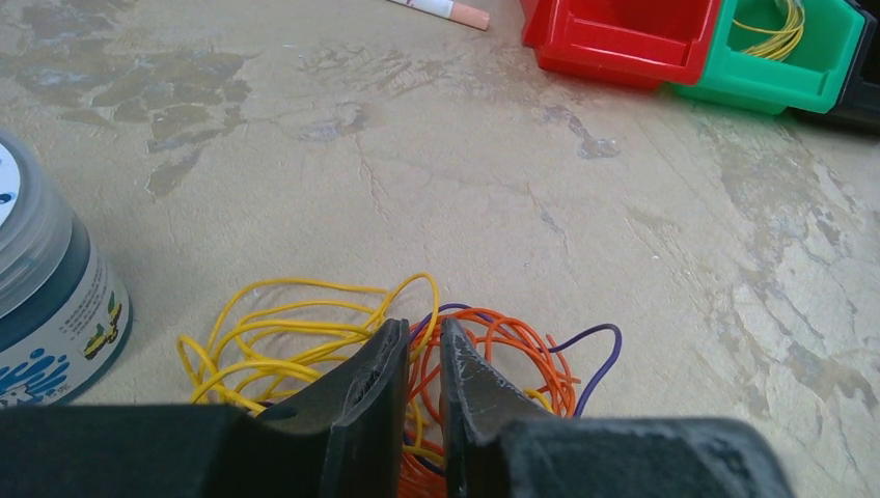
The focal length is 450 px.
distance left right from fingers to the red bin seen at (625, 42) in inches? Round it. Right 5 in.
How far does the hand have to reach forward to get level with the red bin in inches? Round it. About 9 in.
